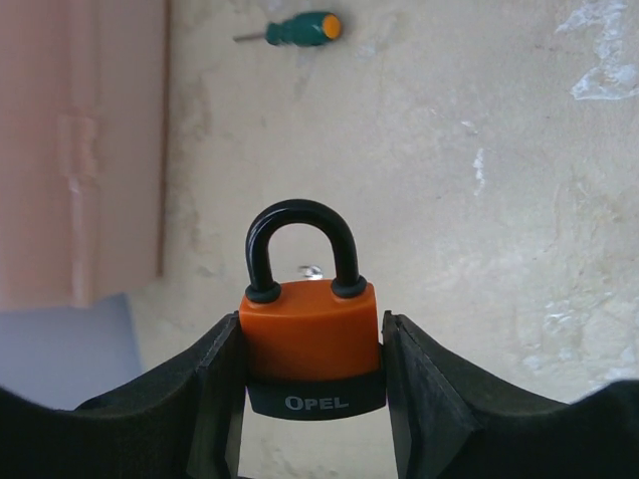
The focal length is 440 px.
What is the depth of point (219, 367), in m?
0.101
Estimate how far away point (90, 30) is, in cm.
48.6
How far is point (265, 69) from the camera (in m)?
0.430
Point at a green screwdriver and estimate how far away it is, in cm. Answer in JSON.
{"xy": [308, 29], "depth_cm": 34.8}
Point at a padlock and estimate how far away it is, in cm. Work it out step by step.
Position in the image: (308, 320)
Opposite edges: (239, 317), (375, 302)
Size in the image = √((375 - 239)² + (317 - 302)²) = 137 px
True size ≈ 4.1 cm
Distance from the camera = focal length · true size / size in the image = 440 · 4.1 / 137 = 13.2 cm
